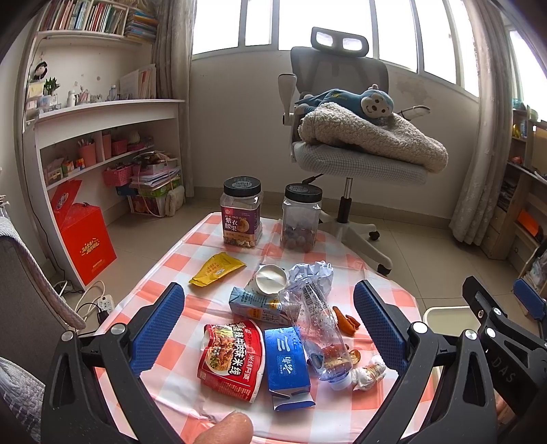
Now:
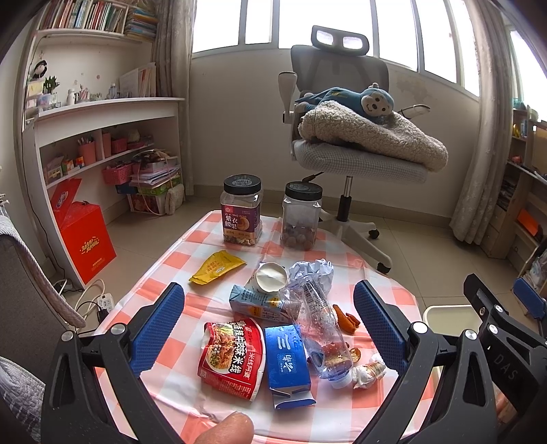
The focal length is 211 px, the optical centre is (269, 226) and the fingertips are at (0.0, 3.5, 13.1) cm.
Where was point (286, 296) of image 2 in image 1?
[285, 299]
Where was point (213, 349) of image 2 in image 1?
[213, 351]
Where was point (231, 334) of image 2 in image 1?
[231, 336]
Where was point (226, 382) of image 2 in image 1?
[225, 384]
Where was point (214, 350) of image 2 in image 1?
[214, 352]
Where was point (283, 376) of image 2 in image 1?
[282, 378]
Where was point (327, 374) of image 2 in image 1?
[327, 376]
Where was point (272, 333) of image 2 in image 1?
[272, 335]
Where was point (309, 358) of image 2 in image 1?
[309, 360]
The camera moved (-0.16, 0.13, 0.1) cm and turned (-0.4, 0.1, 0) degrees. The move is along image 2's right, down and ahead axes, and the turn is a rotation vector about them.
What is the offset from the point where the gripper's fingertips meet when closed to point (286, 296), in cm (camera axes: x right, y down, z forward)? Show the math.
Same point in image 1: (285, 299)
Lens distortion: small
Without the rotation = (285, 299) rotated by (0.4, -0.1, 0) degrees = (285, 297)
Disparity in x = 285 − 286 = -1 px, too small to triangulate
Depth by eye ≈ 31.0 cm
Right of the camera ≈ 2.6 cm
Down from the camera ≈ 10.9 cm
From the fingertips = (right, down, depth) − fingertips = (2.6, 10.9, 31.0) − (0.0, 3.5, 13.1) = (2.6, 7.4, 17.9) cm
Would the fingertips close on that exact spot? no
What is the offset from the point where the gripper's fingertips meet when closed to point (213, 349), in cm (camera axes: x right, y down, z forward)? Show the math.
Same point in image 1: (213, 351)
Lens distortion: too large to triangulate
Depth by eye ≈ 23.9 cm
Right of the camera ≈ -7.4 cm
Down from the camera ≈ 16.4 cm
From the fingertips = (right, down, depth) − fingertips = (-7.4, 16.4, 23.9) − (0.0, 3.5, 13.1) = (-7.4, 12.9, 10.8) cm
Would the fingertips close on that exact spot? no
